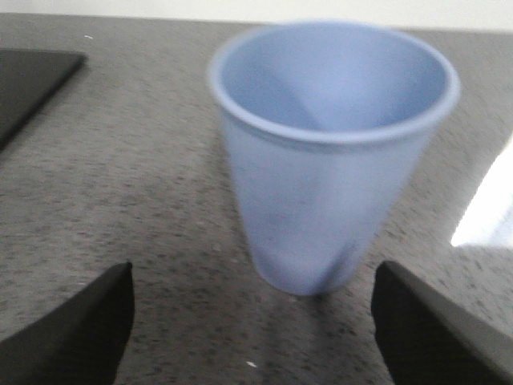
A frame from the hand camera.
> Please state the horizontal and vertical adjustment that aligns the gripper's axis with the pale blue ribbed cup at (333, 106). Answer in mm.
35 mm to the right, 41 mm up
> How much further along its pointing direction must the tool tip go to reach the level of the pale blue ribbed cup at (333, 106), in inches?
Around 3.4 in
